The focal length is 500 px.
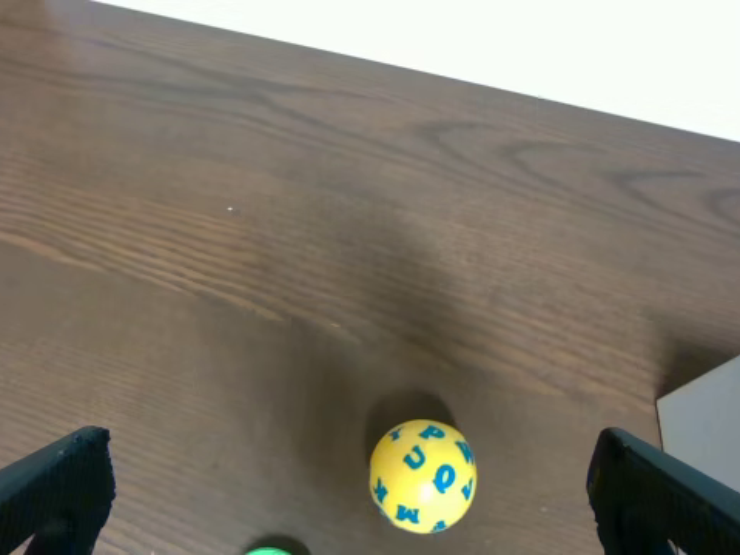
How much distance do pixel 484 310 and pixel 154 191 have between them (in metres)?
0.312

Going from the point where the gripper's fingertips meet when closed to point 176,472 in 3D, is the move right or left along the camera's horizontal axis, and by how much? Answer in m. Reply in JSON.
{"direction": "left", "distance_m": 0.124}

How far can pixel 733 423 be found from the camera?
307 millimetres

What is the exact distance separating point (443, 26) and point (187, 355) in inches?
16.32

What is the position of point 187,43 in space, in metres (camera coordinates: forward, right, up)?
(0.569, -0.213, 0.271)

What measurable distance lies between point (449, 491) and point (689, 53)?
1.543ft

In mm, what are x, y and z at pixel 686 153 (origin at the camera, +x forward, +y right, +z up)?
(541, 333, 131)

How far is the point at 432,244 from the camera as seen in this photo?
1.472 ft

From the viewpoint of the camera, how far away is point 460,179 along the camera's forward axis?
49.2cm

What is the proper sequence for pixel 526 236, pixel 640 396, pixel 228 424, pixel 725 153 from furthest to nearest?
pixel 725 153, pixel 526 236, pixel 640 396, pixel 228 424

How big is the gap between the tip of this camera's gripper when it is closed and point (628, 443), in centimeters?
5.2

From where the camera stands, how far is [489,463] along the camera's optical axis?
0.353 metres

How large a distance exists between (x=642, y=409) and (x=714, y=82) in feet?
1.124

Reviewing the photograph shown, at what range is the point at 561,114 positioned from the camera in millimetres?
557

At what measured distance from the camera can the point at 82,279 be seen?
15.58 inches

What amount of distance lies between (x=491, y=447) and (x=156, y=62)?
1.710 ft

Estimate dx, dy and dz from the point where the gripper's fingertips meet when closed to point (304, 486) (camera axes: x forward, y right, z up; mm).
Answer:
(237, -38, -106)

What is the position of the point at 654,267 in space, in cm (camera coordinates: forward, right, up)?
(45.8, 25.3, 0.9)

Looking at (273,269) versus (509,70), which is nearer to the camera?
(273,269)

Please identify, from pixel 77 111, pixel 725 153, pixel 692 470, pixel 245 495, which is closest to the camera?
pixel 692 470

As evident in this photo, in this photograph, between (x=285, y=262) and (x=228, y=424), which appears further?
(x=285, y=262)

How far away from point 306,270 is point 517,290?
18.0 cm

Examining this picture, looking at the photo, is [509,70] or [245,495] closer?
[245,495]

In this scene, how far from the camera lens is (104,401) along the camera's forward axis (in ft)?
1.137

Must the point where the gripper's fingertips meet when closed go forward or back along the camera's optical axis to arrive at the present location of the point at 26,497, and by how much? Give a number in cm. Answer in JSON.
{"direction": "back", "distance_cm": 2.4}

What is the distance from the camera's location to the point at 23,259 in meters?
0.400

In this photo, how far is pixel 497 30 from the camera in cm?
51.2
